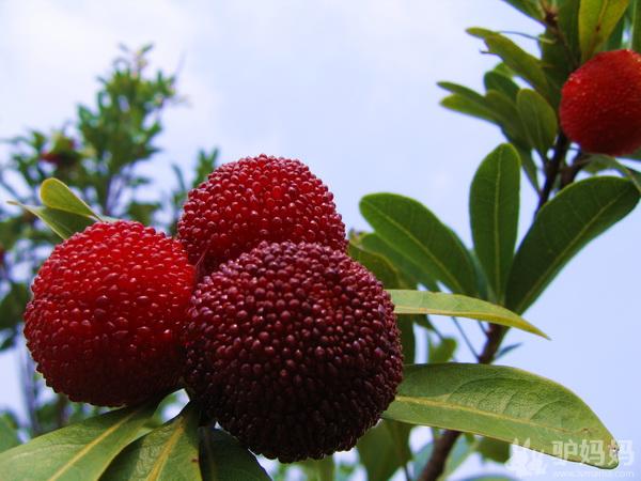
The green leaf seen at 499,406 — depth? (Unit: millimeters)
Approximately 140 mm.
